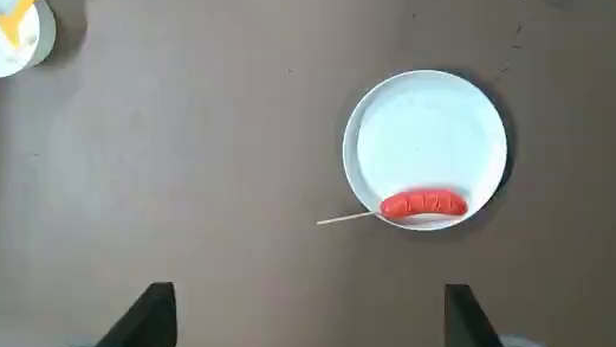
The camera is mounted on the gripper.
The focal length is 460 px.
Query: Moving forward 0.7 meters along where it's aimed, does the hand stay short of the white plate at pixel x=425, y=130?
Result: no
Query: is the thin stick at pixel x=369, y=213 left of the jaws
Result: no
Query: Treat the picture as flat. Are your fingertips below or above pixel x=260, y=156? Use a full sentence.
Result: The fingertips appear below pixel x=260, y=156 in the picture.
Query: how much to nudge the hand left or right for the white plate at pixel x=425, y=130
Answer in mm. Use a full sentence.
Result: Lining my fingers up with the white plate at pixel x=425, y=130 takes a sideways move of 107 millimeters to the right.
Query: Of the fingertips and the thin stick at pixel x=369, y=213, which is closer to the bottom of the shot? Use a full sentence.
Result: The fingertips are closer to the bottom edge than the thin stick at pixel x=369, y=213.
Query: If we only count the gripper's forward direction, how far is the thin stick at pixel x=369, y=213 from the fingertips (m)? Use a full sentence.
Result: Moving straight along its axis, the tool tip reaches the level of the thin stick at pixel x=369, y=213 after 0.383 meters.
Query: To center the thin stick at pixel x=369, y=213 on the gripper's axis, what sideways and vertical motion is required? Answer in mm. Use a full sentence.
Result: To line the gripper up with the thin stick at pixel x=369, y=213 in its own frame, it should move 44 millimeters to the right and 93 millimeters down.
